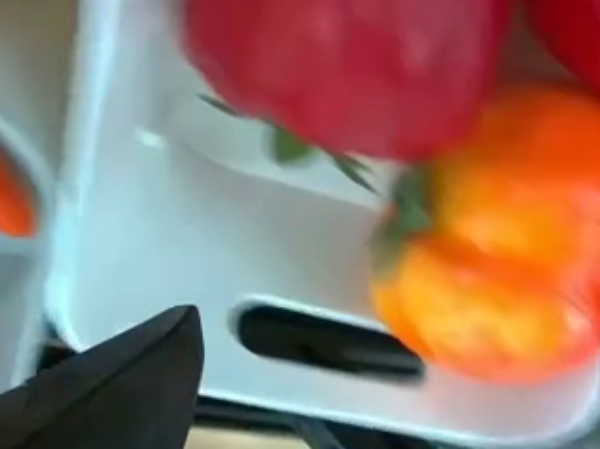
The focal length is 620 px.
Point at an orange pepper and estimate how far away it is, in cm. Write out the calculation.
Position in the image: (522, 243)
Endpoints: (450, 370), (598, 102)
Size in pixels = √((598 - 450)² + (370 - 102)²) = 306 px
Physical size ≈ 7.5 cm
Depth = focal length × physical size / size in pixels = 620 × 7.5 / 306 = 15.2 cm
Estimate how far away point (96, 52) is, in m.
0.092
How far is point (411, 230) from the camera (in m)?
0.152
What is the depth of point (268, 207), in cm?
20.7
